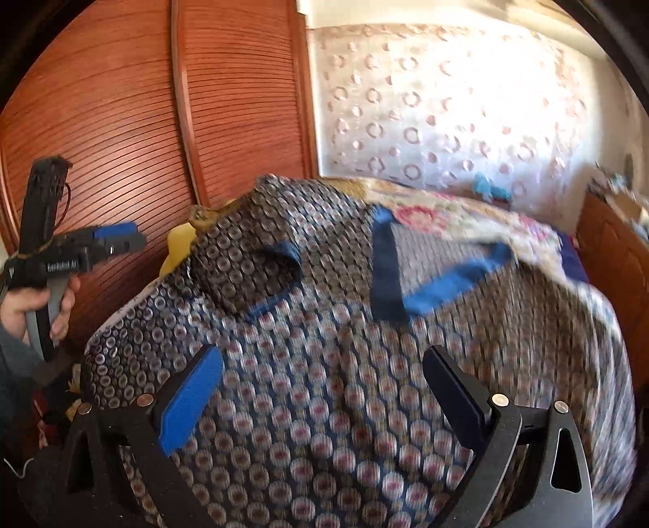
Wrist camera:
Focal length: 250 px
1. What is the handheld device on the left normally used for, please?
Gripping and picking up objects
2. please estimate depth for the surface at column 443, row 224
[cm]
80.1 cm.
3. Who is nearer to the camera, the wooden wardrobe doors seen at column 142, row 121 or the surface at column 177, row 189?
The wooden wardrobe doors seen at column 142, row 121.
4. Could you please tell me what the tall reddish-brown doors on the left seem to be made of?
Wood
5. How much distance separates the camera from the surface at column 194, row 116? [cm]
60.2 cm.
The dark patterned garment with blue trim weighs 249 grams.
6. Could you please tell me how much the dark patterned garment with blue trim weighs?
249 grams
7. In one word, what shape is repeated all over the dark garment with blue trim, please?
Circles
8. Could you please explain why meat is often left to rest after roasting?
Resting helps the meat keep its juices when it is sliced.
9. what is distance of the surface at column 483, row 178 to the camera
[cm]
145.6 cm.
